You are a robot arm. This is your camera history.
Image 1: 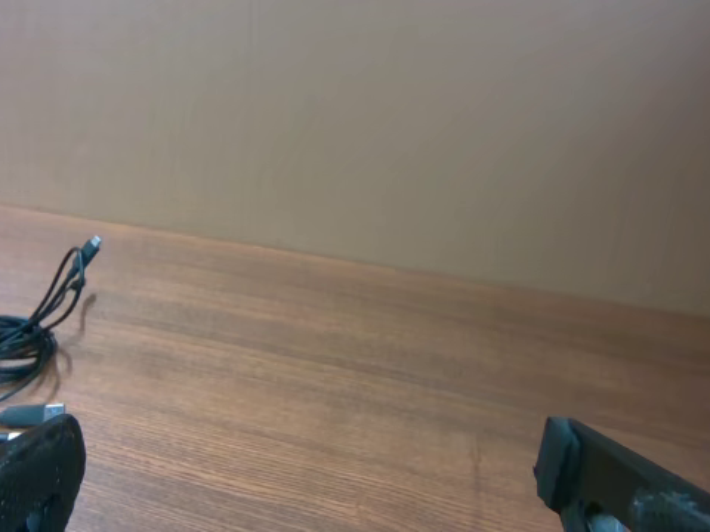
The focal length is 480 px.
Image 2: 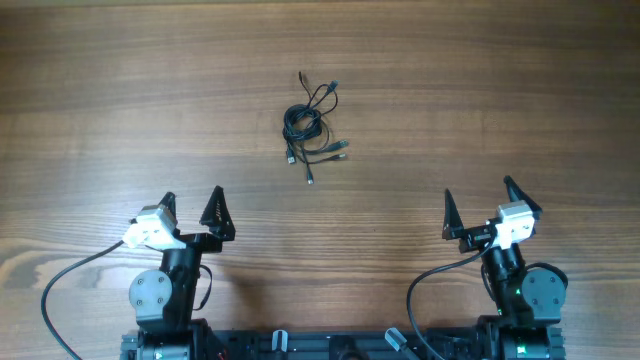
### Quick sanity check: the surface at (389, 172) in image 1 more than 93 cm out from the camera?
nope

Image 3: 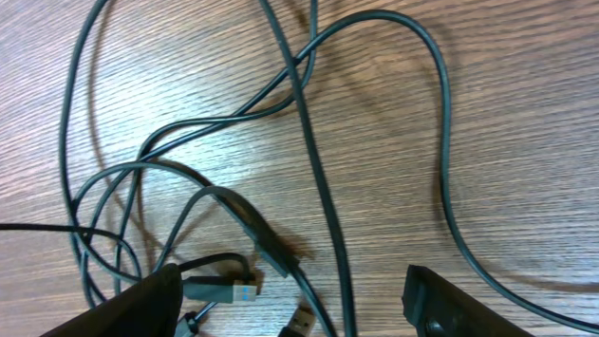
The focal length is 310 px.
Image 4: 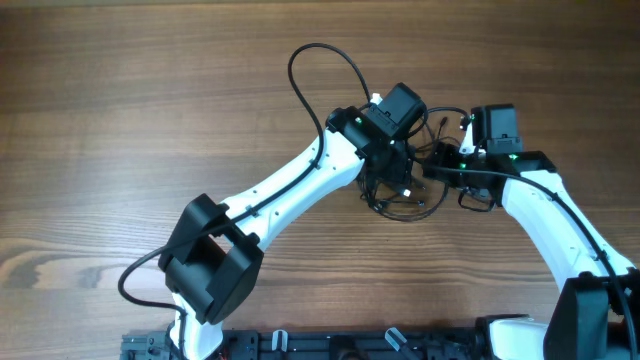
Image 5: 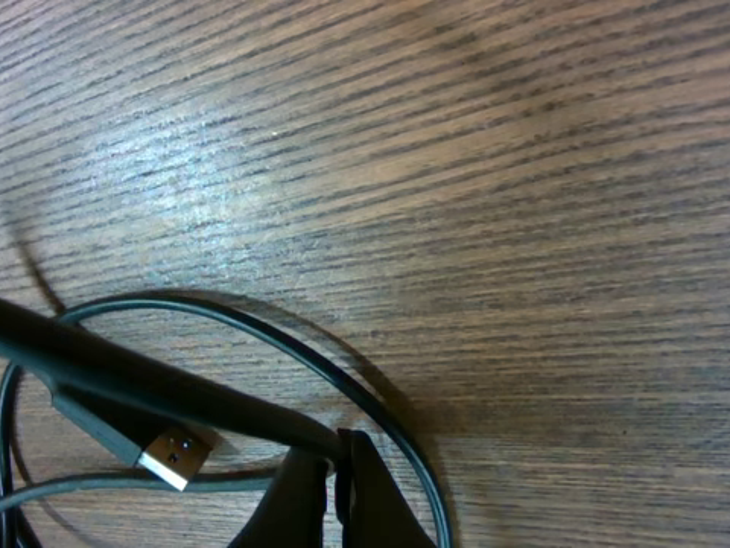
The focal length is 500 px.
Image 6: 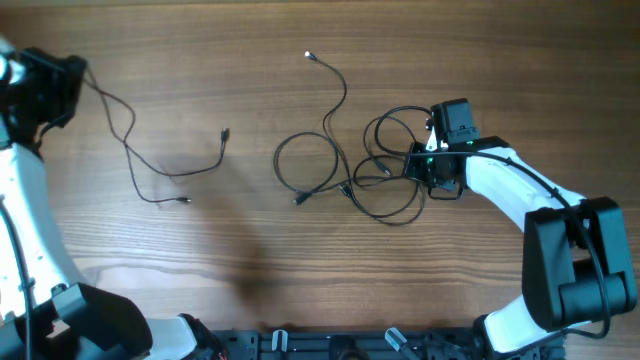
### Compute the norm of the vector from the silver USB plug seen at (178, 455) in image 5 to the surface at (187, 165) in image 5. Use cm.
6.5 cm

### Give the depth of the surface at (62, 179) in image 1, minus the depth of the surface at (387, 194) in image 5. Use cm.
56.3 cm

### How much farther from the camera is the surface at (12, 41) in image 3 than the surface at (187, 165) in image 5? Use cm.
10.3 cm

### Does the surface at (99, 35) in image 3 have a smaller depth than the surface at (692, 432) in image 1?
yep

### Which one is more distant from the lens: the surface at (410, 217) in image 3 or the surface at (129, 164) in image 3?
the surface at (129, 164) in image 3

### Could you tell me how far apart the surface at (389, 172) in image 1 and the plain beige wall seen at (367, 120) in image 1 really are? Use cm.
6.8 cm

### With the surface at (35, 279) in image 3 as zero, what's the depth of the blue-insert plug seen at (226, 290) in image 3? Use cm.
-6.1 cm

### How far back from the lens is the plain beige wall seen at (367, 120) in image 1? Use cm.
56.8 cm

